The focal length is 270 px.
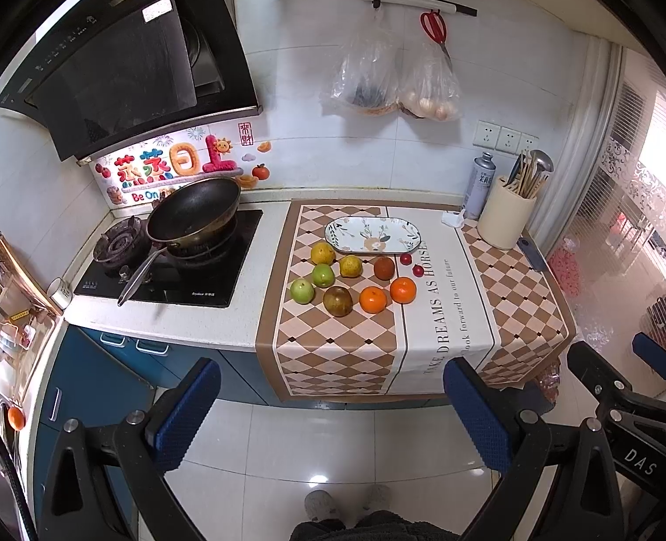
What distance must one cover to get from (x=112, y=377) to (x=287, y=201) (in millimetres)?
1079

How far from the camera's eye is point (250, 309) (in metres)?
0.633

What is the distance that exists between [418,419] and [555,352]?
29.34 inches

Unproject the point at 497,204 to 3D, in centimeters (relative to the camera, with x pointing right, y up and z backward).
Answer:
(49.9, 20.3, -69.5)

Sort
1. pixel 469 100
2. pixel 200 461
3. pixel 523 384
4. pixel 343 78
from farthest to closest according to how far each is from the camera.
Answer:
1. pixel 200 461
2. pixel 523 384
3. pixel 469 100
4. pixel 343 78

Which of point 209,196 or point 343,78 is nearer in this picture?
point 343,78

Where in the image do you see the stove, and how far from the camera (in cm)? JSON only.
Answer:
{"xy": [171, 271], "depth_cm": 71.2}

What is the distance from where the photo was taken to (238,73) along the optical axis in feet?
1.684

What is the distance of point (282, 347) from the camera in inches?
22.18

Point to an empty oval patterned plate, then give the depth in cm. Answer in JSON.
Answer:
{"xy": [373, 239], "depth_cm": 78.3}

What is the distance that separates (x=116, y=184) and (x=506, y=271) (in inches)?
60.08

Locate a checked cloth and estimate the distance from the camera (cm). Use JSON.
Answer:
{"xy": [329, 345], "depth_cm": 56.4}

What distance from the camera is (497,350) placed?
0.560 metres

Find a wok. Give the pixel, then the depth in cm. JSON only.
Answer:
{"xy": [192, 212], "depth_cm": 78.4}

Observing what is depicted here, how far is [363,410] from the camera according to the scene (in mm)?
1149

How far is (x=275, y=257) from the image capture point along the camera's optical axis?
748mm

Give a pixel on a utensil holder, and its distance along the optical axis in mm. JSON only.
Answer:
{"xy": [507, 218], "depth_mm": 683}

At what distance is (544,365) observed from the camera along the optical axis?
0.650m

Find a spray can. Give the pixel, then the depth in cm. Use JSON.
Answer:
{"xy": [480, 184], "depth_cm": 76.3}

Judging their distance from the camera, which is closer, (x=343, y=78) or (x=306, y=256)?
(x=343, y=78)

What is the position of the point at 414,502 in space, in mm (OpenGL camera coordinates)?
(372, -1033, -830)

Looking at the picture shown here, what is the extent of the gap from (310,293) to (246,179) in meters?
0.530

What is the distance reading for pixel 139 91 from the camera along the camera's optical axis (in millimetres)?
424
